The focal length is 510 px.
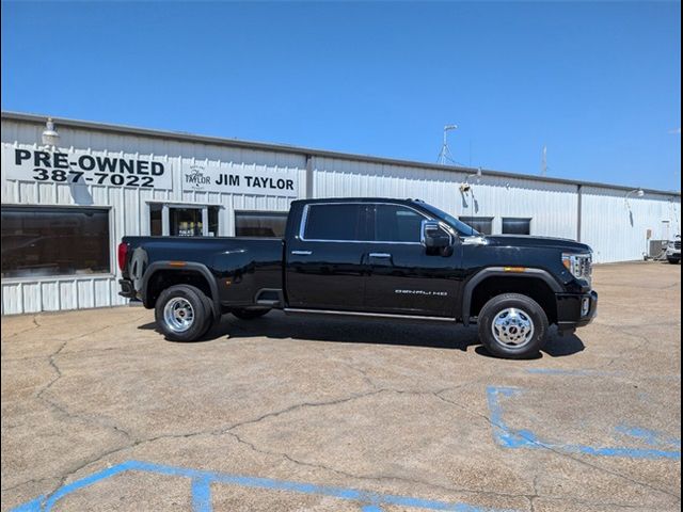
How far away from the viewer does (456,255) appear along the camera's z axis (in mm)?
6418

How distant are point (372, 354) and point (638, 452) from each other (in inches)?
130

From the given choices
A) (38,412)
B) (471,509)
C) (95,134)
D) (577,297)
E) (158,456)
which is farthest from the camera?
(95,134)

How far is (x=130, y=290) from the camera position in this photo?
7.38m

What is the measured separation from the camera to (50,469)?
11.2ft

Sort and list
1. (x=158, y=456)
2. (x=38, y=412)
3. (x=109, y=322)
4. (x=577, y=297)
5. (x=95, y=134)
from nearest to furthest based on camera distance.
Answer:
(x=158, y=456) → (x=38, y=412) → (x=577, y=297) → (x=109, y=322) → (x=95, y=134)

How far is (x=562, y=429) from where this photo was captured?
4.11 metres

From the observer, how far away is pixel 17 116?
379 inches

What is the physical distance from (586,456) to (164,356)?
4.83 meters

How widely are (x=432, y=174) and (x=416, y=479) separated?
48.9 feet

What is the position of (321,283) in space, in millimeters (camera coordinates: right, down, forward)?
(-266, 366, 6840)

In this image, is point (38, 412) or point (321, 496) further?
point (38, 412)

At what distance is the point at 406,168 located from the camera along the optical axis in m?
16.4

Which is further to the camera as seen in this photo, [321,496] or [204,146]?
[204,146]

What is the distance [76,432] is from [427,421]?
2.82m

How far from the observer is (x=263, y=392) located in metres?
4.99

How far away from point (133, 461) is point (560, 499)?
110 inches

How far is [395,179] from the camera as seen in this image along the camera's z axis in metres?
16.0

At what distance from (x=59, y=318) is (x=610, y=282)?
1545 cm

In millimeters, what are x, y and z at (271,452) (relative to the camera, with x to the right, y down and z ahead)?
(-503, 1418, 3660)

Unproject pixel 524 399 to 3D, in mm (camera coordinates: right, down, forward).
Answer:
(1733, 1359, 4812)

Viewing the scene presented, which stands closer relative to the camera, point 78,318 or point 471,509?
point 471,509

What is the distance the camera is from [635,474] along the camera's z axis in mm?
3367
